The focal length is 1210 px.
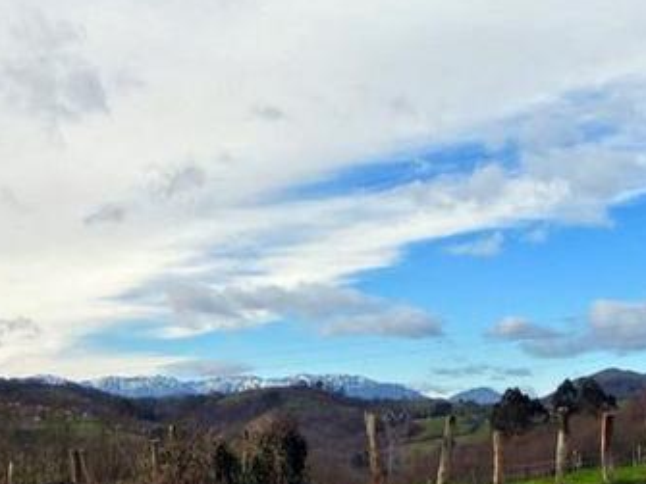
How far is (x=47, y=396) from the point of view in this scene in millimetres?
50932

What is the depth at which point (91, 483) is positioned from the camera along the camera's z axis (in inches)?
686

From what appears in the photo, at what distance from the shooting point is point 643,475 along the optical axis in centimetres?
3710

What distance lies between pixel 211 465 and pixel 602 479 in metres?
20.2

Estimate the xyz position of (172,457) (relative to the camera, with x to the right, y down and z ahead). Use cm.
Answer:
(-231, 332, 1849)

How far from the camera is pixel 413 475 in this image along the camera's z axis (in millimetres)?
63626

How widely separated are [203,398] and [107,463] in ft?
160

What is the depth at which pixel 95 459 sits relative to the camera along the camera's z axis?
63.1 feet

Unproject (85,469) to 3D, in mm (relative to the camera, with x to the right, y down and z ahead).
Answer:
(-3503, 3360, 17750)

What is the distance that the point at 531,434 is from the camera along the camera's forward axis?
7727 centimetres

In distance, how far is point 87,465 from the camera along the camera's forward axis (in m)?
18.5

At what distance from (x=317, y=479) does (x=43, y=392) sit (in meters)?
36.5

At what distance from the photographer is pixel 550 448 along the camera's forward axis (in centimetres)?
7196

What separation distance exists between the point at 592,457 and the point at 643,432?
7165 mm

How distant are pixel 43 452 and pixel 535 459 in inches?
2195

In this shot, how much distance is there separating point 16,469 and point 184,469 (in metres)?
3.22

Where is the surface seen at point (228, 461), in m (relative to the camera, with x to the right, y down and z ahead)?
(-1.52, 3.53, 19.30)

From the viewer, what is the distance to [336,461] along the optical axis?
187 ft
